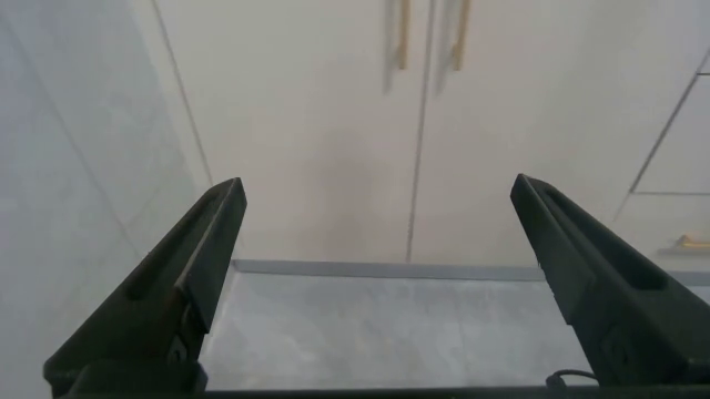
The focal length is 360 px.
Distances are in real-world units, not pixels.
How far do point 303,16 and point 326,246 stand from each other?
47.1 cm

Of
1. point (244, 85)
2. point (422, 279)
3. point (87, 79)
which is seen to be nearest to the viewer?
point (87, 79)

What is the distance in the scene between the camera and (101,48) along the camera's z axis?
47.9cm

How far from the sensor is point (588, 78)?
554 mm

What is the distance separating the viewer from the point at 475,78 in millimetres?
561

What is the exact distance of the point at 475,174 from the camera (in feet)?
2.213

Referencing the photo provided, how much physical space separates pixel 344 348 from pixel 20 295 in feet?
1.893

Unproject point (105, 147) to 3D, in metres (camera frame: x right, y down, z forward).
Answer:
(-0.345, -0.080, 0.498)

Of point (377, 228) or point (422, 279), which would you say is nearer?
point (377, 228)

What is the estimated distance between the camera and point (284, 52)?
540 millimetres

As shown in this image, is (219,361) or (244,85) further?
(219,361)

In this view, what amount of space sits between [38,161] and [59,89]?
3.59 inches

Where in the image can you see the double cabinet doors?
(427,122)

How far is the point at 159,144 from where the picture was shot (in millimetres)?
600

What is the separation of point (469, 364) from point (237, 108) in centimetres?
69.2

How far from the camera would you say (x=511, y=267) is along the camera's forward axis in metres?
0.846

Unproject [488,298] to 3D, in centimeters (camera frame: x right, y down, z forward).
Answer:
(33.6, 23.4, 90.4)

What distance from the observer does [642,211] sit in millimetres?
710
